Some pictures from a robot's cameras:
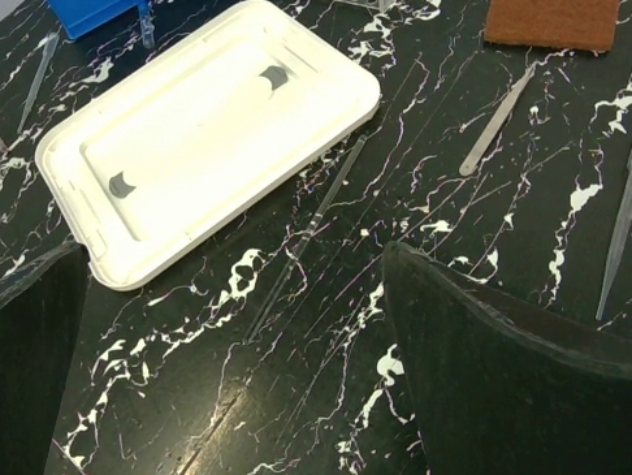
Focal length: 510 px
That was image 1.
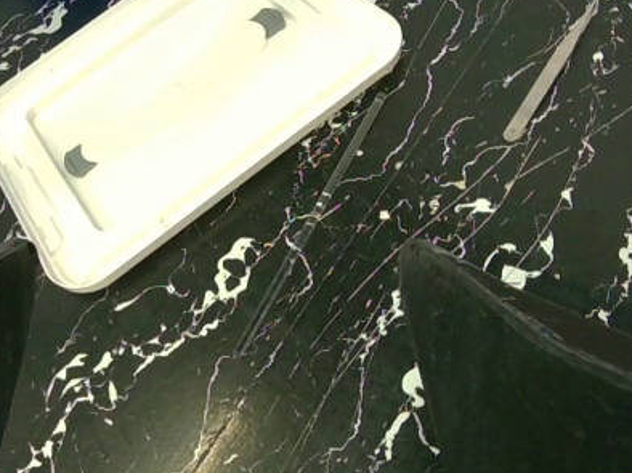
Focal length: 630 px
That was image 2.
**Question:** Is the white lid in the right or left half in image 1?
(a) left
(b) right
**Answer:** (a)

